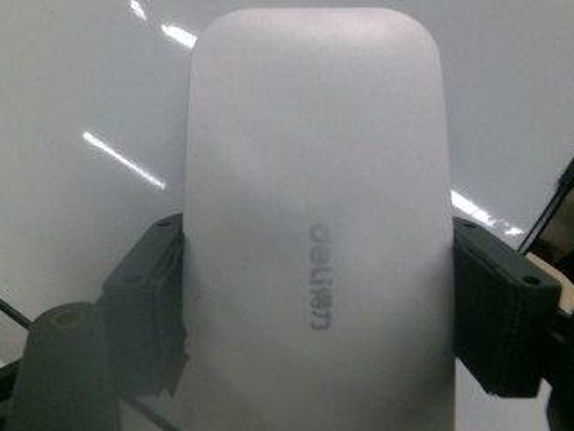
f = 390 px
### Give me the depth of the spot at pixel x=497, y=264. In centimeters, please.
about 7.5 cm

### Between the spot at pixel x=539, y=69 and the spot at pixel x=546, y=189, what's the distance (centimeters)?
about 3.8 cm

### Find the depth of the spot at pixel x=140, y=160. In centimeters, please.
about 12.9 cm

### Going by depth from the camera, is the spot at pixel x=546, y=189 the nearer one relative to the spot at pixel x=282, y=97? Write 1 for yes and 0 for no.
0

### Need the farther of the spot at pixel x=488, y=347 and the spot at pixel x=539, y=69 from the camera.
the spot at pixel x=539, y=69

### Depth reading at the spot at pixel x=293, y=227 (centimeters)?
about 8.4 cm

